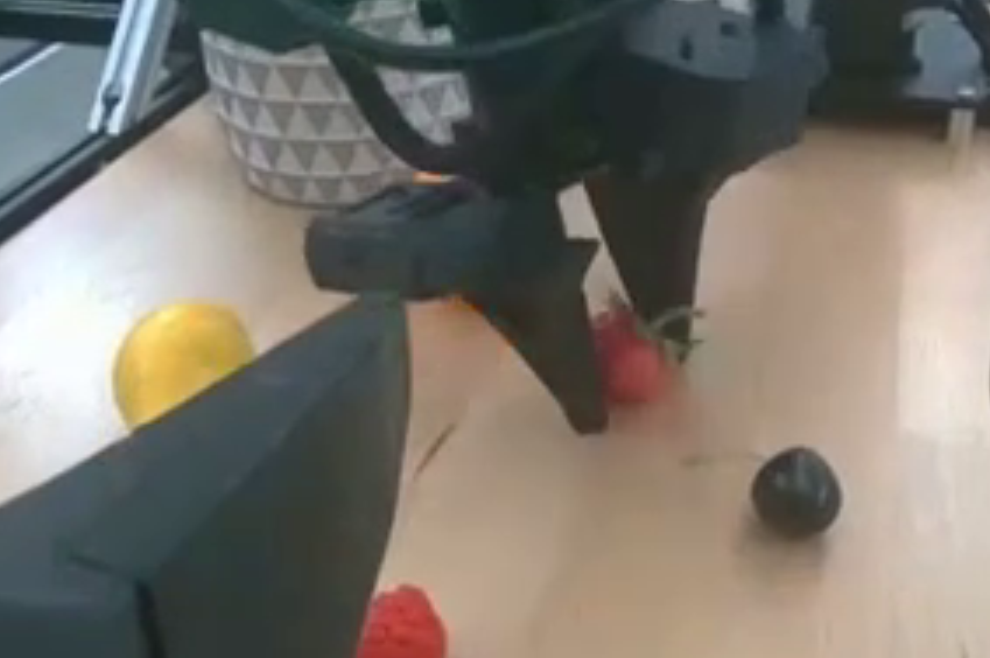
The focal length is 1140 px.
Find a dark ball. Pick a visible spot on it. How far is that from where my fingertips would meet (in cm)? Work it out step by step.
Where the fingertips would meet: pixel (714, 372), depth: about 10.9 cm
Dark ball: pixel (799, 488), depth: about 32.6 cm
Forward = object depth - fingertip depth = 32.6 - 10.9 = 21.7 cm
Right of the fingertips: about 4.5 cm
Down from the fingertips: about 7.0 cm
Distance = sqrt(forward^2 + right^2 + down^2) = sqrt(21.7^2 + 4.5^2 + 7.0^2) = 23.2 cm
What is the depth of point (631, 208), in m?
0.384
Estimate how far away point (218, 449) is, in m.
0.072
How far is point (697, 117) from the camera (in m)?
0.315
